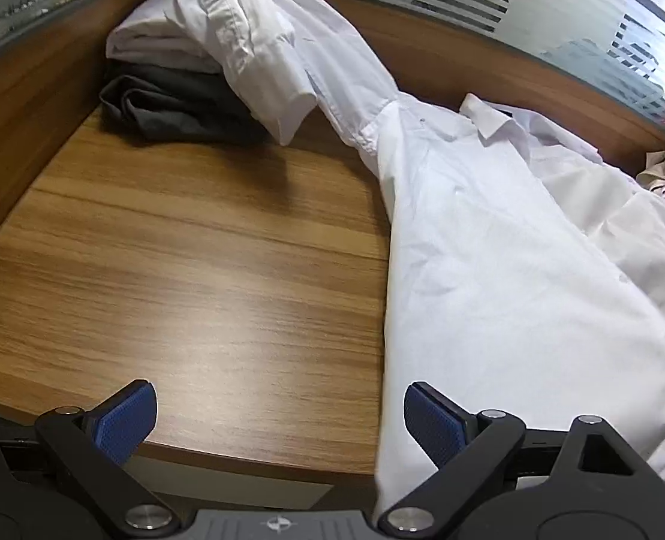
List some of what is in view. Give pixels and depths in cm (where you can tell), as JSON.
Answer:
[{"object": "wooden desk", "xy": [173, 268], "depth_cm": 32.2}, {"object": "white button-up shirt", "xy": [503, 262]}]

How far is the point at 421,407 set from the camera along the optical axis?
12.7cm

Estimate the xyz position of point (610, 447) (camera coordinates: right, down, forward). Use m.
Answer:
(0.059, 0.036, 0.075)

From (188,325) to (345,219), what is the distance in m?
0.189

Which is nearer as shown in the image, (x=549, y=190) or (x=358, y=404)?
(x=358, y=404)

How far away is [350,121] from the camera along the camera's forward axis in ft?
1.489

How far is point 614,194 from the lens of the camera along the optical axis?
0.543 m

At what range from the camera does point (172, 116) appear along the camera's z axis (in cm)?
42.3

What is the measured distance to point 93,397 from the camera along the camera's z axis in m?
0.234

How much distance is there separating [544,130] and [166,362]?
2.202 ft

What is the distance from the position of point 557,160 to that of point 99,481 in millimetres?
703

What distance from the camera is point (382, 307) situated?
1.170ft

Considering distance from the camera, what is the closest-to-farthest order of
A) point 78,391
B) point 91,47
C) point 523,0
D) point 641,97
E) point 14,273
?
1. point 78,391
2. point 14,273
3. point 91,47
4. point 523,0
5. point 641,97

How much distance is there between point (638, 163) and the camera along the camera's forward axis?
777 mm

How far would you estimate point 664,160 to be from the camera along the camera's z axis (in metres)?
0.740

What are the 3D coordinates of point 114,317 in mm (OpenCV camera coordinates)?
(-146, 32, 277)

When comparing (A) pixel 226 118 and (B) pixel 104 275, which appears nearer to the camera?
(B) pixel 104 275

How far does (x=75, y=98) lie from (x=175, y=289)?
0.251m
